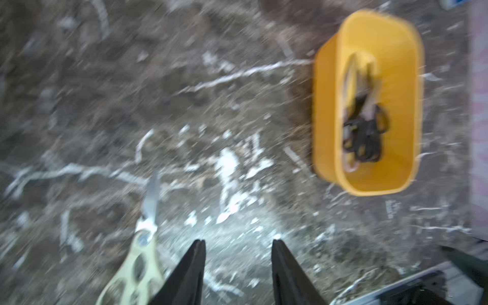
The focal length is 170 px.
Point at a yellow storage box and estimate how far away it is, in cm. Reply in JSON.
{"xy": [382, 39], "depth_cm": 28.6}
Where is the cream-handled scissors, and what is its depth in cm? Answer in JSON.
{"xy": [139, 275], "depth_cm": 22.0}
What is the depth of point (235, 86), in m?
0.257
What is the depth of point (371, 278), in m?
0.344
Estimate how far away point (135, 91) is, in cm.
22.1
